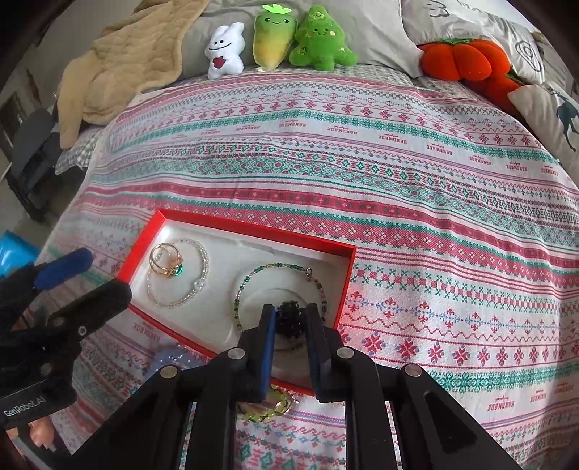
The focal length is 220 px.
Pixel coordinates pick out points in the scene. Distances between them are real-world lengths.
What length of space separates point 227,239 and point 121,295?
0.308 ft

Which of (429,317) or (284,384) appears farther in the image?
(429,317)

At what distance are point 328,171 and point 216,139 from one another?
7.06 inches

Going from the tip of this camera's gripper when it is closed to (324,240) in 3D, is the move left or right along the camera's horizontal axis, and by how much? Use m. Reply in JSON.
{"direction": "right", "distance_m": 0.020}

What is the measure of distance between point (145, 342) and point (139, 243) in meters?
0.10

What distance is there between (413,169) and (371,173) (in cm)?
6.1

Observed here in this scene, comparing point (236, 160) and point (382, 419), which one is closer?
point (382, 419)

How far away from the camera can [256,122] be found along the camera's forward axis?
303 mm

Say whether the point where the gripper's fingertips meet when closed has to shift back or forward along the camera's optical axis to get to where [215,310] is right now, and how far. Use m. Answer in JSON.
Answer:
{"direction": "forward", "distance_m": 0.021}

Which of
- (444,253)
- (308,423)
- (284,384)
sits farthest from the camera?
(444,253)

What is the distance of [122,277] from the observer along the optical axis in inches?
6.09

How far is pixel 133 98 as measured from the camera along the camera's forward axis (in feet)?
1.35

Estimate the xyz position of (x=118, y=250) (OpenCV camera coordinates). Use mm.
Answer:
(-214, -5, 218)

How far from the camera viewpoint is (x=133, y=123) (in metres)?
0.39

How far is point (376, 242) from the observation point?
0.641 feet

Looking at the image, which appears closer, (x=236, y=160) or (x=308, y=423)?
(x=308, y=423)

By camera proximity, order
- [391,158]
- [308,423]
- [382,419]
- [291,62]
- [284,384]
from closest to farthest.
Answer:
[382,419] < [284,384] < [308,423] < [391,158] < [291,62]

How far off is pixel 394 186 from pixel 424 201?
0.124ft

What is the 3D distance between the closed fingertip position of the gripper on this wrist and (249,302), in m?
0.04

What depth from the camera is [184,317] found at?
149 millimetres

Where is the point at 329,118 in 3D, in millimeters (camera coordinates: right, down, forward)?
(57, -199, 279)

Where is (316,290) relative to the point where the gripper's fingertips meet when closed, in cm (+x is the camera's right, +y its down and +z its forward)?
(1.6, -1.3, 1.6)

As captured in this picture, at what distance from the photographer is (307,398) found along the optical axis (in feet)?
0.46

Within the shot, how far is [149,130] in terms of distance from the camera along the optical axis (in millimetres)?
358

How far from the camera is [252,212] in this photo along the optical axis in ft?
0.76

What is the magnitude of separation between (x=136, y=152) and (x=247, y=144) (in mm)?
242

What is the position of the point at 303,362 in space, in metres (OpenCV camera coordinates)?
(0.008, 0.065, 0.122)
